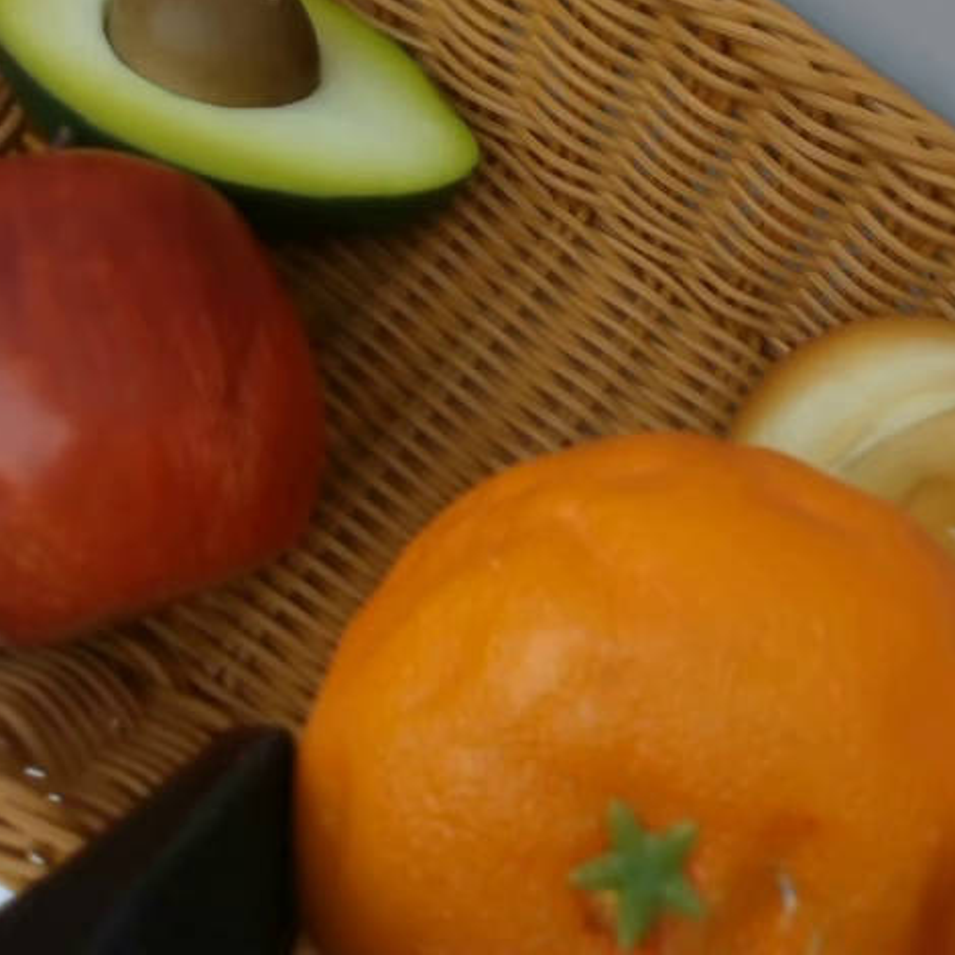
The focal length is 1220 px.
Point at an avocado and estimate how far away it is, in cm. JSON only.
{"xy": [252, 86], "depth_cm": 21.5}
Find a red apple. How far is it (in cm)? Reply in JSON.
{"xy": [153, 395], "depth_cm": 17.6}
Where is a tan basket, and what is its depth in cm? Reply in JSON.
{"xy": [704, 192], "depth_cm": 24.3}
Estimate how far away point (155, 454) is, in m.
0.177
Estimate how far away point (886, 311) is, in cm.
23.9
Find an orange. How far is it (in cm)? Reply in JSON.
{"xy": [671, 695], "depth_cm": 9.1}
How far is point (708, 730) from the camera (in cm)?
9.0
